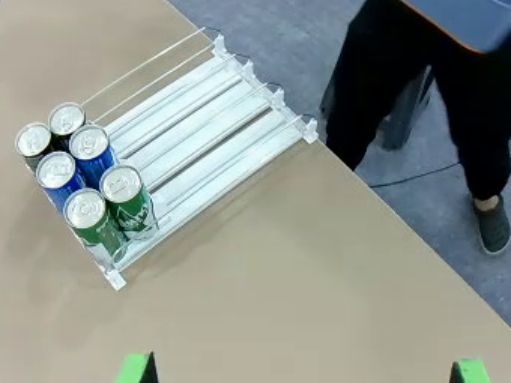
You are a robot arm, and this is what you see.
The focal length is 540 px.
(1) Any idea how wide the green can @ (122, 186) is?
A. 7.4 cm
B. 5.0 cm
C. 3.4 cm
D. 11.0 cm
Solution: B
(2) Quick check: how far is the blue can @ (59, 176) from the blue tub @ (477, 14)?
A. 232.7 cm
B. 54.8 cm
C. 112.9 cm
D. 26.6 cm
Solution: B
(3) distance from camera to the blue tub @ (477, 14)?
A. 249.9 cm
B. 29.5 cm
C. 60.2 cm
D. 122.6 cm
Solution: C
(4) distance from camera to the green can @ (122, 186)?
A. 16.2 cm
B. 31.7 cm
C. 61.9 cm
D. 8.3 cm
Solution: C
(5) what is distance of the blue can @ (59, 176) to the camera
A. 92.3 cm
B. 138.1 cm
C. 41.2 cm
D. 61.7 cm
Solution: D
